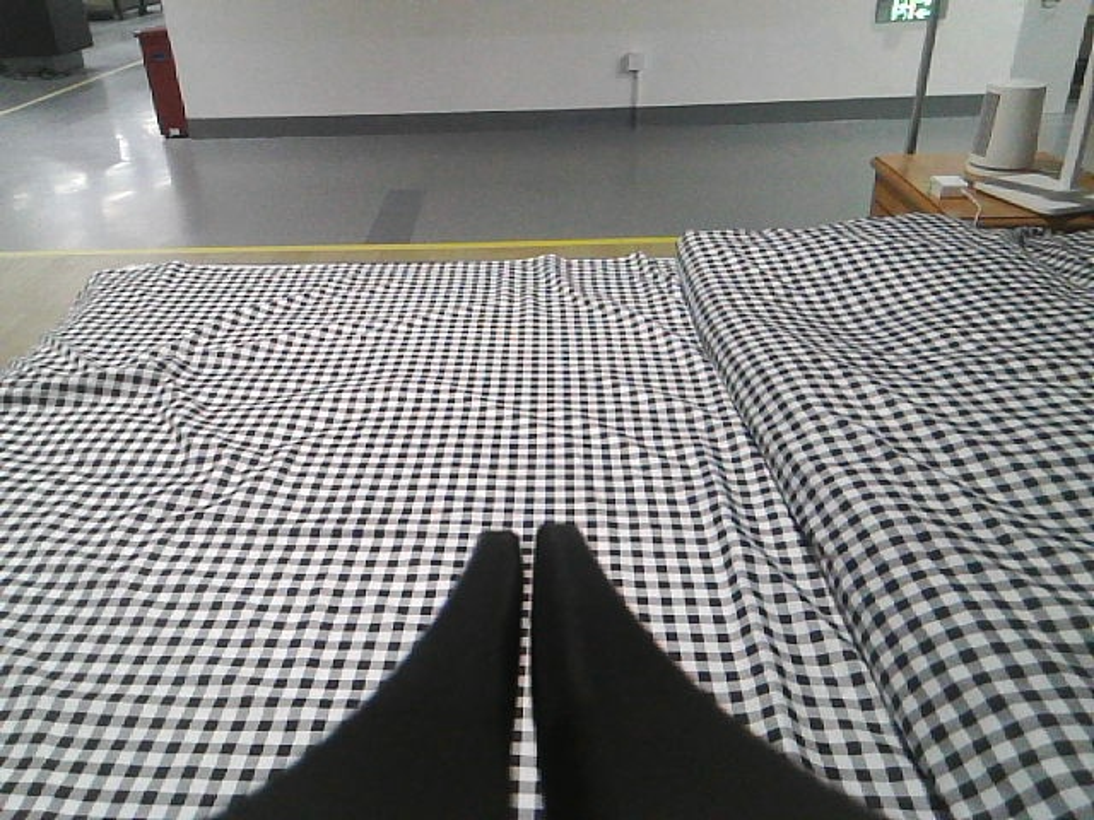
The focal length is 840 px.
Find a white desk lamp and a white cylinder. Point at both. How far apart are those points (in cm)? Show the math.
White desk lamp: at (1046, 195), depth ≈ 165.6 cm
White cylinder: at (1004, 146), depth ≈ 180.0 cm
Offset in the image plane ≈ 13.5 cm
Depth offset = 180.0 − 165.6 = 14.4 cm
Straight-line distance = √(offset in the image plane² + depth offset²) = √(13.5² + 14.4²) = 19.7 cm
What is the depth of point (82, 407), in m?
1.063
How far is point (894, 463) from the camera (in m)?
0.778
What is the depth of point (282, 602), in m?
0.749
